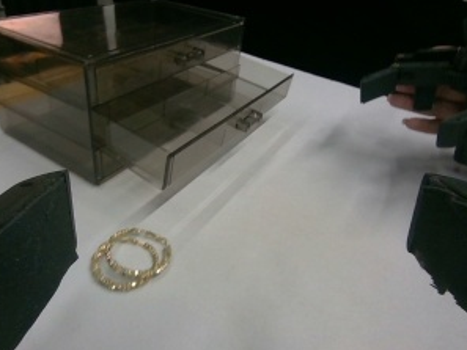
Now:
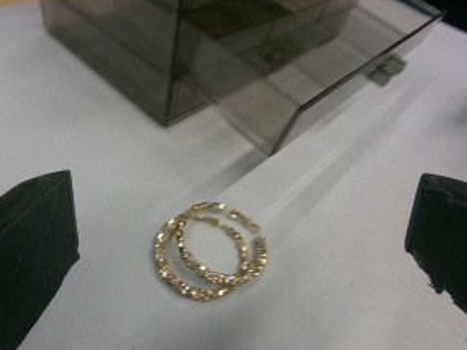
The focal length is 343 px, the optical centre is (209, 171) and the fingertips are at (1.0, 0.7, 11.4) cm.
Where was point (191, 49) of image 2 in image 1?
[102, 130]
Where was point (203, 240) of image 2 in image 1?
[127, 254]
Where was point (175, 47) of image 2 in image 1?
[91, 130]
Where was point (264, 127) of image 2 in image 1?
[161, 174]
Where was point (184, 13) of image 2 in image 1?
[93, 108]
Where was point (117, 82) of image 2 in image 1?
[59, 160]
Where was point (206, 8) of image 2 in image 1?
[114, 100]
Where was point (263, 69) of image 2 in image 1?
[169, 134]
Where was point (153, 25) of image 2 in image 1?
[76, 118]
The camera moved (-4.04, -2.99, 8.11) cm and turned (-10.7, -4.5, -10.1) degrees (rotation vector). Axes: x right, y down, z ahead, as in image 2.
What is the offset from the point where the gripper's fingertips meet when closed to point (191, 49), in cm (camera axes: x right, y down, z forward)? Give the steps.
Match in image 1: (102, 130)
Lens distortion: small
Without the rotation = (102, 130) rotated by (10.7, 4.5, 10.1) degrees = (141, 48)
Shift in x = 141 − 191 = -50 px
Pixels from centre = 141 − 209 = -68 px
Depth = (focal length × move right − pixels from centre × move ahead) ÷ shift = (343 × (-4.04) − (-68) × 8.11) ÷ (-50) = (-1385.72 − (-551.48)) ÷ (-50) = -834.24 ÷ (-50) = 16.7 cm
Right of the camera = (x − centre x) × depth ÷ focal length = (191 − 209) × 16.7 ÷ 343 = -0.9 cm
Down from the camera = (y − centre y) × depth ÷ focal length = (49 − 171) × 16.7 ÷ 343 = -5.9 cm
From the fingertips = (right, down, depth) − fingertips = (-0.9, -5.9, 16.7) − (1.0, 0.7, 11.4) = (-1.9, -6.6, 5.3) cm
Between the fingers? no
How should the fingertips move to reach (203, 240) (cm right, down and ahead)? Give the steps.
Match in image 1: (127, 254)
Lens distortion: small
Without the rotation = (127, 254) rotated by (10.7, 4.5, 10.1) degrees = (149, 175)
Shift in y = 175 − 240 = -65 px
Pixels from centre = 175 − 171 = 4 px
Depth = (focal length × move down − pixels from centre × move ahead) ÷ shift = (343 × (-2.99) − 4 × 8.11) ÷ (-65) = (-1025.57 − 32.44) ÷ (-65) = -1058.01 ÷ (-65) = 16.3 cm
Right of the camera = (x − centre x) × depth ÷ focal length = (203 − 209) × 16.3 ÷ 343 = -0.3 cm
Down from the camera = (y − centre y) × depth ÷ focal length = (240 − 171) × 16.3 ÷ 343 = 3.3 cm
From the fingertips = (right, down, depth) − fingertips = (-0.3, 3.3, 16.3) − (1.0, 0.7, 11.4) = (-1.3, 2.6, 4.9) cm
Between the fingers? no
